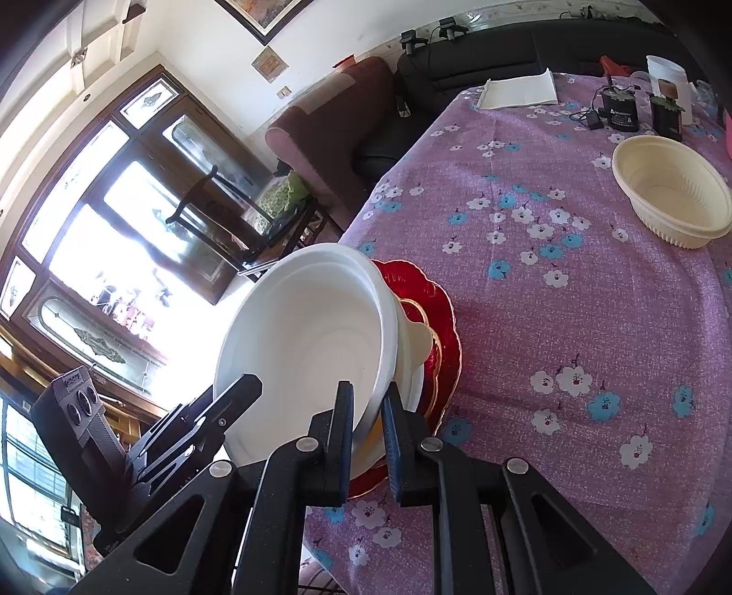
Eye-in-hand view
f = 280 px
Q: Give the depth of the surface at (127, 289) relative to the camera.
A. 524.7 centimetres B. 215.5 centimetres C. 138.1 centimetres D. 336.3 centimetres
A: B.
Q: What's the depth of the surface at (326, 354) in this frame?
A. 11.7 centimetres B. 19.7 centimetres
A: B.
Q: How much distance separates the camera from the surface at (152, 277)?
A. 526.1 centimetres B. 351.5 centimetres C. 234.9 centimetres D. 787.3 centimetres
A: C.
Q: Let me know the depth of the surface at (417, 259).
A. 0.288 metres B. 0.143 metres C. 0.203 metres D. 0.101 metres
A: A.
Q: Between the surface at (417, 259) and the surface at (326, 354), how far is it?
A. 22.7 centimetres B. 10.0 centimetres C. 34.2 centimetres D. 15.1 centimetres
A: D.
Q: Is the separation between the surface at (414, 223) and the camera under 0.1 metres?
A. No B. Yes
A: A.
